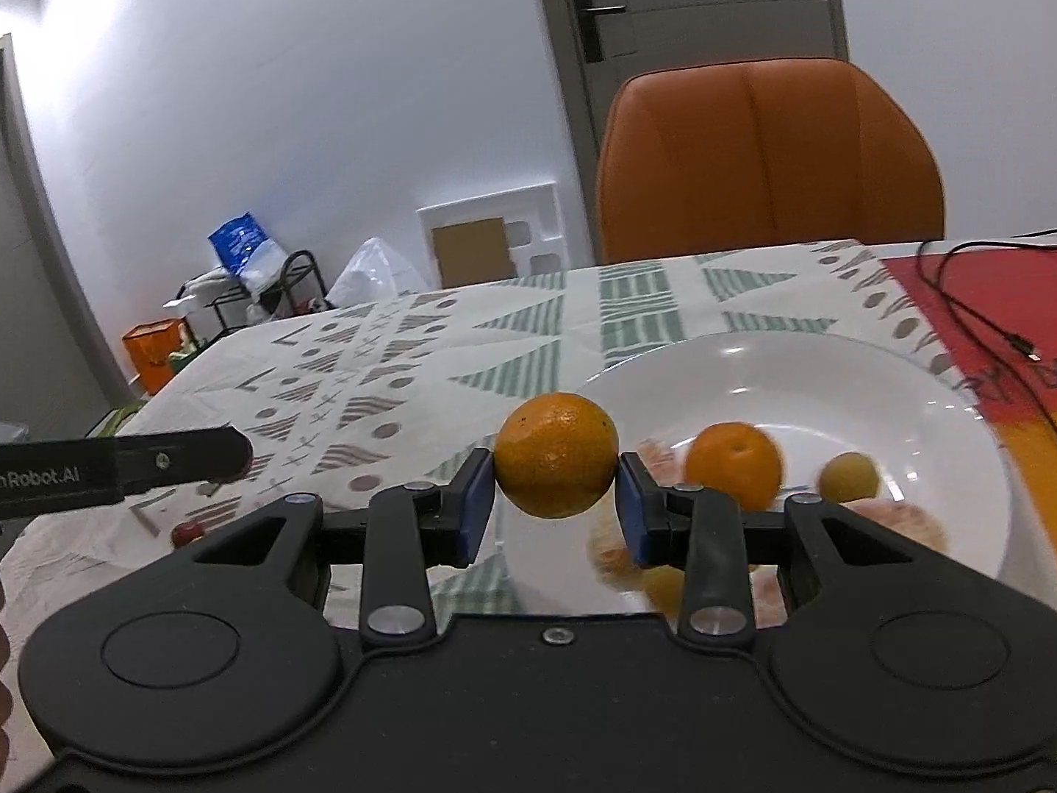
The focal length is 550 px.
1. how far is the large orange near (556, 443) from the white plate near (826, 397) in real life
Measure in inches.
6.9 inches.
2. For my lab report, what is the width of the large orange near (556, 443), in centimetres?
2.9 centimetres.
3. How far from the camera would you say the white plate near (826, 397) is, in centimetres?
24.1 centimetres.
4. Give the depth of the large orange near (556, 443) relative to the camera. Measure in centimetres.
12.3 centimetres.
